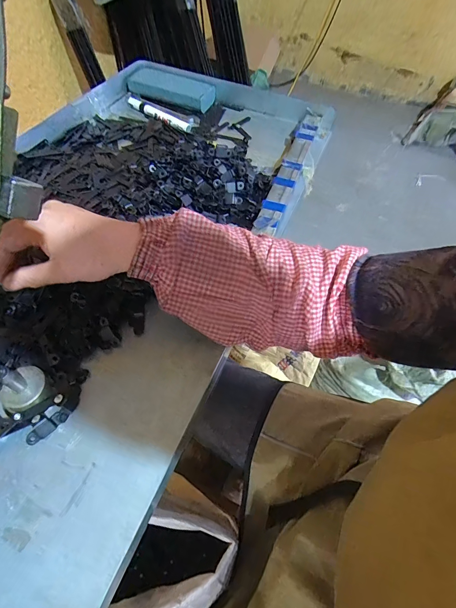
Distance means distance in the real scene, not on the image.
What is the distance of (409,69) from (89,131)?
220.9 cm

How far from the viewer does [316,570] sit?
13.63 inches

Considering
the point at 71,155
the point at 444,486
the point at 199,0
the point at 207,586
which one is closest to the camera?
the point at 444,486

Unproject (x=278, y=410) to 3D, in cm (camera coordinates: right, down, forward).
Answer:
(7.4, 15.6, 48.3)

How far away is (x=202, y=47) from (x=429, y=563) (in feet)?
5.256

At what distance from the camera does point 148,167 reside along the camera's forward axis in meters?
0.470

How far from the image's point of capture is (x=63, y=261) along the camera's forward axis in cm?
29.1

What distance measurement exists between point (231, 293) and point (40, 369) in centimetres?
19.7

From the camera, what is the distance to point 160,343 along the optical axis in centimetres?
35.0

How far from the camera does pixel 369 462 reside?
0.391 meters

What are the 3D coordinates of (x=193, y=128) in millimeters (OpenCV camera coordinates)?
(-60, -309, 577)

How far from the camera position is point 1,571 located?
239mm

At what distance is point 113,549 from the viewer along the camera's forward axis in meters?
0.247

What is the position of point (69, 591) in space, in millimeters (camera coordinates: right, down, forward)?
(-112, 204, 233)

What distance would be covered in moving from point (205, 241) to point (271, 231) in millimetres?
135

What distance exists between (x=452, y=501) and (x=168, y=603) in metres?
0.412

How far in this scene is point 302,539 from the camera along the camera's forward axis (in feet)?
1.208

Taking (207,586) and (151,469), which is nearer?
(151,469)

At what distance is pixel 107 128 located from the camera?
0.558 metres

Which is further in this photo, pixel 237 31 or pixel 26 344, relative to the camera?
pixel 237 31

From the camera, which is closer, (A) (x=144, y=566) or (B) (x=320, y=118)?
(B) (x=320, y=118)

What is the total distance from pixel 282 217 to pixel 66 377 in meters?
0.315

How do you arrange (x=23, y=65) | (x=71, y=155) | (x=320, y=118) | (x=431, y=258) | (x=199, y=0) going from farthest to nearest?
(x=199, y=0) → (x=23, y=65) → (x=320, y=118) → (x=71, y=155) → (x=431, y=258)
